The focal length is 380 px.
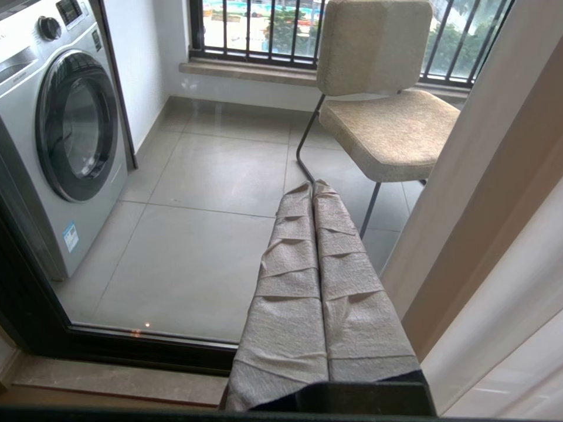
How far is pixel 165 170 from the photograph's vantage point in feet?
5.409

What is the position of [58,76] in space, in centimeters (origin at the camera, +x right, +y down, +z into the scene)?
(-58.7, -35.5, 100.7)

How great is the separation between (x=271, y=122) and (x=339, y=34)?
2.034 ft

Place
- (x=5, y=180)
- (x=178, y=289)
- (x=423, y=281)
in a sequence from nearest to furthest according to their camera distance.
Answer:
(x=423, y=281) < (x=5, y=180) < (x=178, y=289)

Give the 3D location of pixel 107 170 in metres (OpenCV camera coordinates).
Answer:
(-0.601, -0.137, 1.319)

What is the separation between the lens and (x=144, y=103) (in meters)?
1.650

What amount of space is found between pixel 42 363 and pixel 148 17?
1364mm

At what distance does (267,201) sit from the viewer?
1.579m

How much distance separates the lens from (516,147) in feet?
1.170

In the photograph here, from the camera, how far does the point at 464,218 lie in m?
0.416

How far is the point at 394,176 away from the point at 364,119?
297 mm

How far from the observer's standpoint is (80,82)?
1106mm

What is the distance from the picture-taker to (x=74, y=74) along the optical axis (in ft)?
3.492

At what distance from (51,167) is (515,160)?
1063 millimetres

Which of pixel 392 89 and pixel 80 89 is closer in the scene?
pixel 80 89

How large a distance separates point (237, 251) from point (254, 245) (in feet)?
0.220

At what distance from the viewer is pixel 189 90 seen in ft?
6.300

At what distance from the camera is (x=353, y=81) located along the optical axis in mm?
1537

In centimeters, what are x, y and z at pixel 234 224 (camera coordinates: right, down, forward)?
(-17.8, 5.7, 148.1)

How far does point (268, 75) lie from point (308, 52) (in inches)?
9.02

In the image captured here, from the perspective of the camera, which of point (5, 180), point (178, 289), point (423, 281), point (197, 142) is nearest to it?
point (423, 281)

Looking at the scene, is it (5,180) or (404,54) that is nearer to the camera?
(5,180)

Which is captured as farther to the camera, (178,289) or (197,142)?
(197,142)
